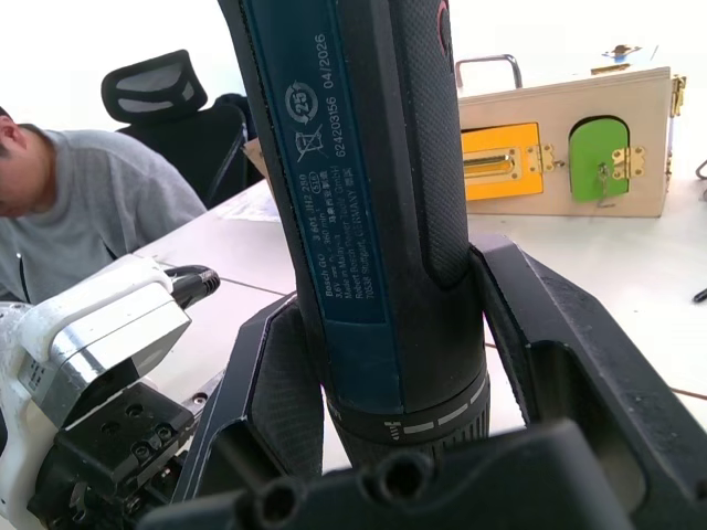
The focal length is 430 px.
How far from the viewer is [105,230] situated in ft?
2.833

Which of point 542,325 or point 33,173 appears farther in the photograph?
point 33,173

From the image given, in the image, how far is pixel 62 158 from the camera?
0.821 meters

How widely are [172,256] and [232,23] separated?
0.481m

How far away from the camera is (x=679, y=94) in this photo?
1.100 ft

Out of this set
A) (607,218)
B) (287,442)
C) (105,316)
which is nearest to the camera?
(287,442)

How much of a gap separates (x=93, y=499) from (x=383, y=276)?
148 millimetres

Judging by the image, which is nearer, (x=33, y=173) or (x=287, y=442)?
(x=287, y=442)

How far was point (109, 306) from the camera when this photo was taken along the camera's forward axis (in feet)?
0.397

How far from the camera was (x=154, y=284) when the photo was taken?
13.1 cm

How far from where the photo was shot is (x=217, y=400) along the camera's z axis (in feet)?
0.212

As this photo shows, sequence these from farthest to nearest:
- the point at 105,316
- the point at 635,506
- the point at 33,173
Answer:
the point at 33,173
the point at 105,316
the point at 635,506

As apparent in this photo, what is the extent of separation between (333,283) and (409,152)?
2.4 cm

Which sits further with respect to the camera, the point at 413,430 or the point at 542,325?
the point at 413,430

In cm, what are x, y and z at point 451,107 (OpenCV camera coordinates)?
(1.5, -2.5, 6.8)

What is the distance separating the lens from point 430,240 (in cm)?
7.0

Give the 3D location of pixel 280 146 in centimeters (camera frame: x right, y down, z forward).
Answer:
(-1.2, -1.8, 6.6)

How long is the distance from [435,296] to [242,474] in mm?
41

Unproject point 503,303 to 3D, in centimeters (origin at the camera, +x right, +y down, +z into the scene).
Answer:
(2.2, 0.6, 6.4)

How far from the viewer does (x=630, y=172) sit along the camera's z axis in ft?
1.142

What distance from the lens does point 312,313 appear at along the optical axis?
77 millimetres

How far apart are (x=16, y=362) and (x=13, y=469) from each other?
3.8cm

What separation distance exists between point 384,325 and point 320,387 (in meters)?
0.027
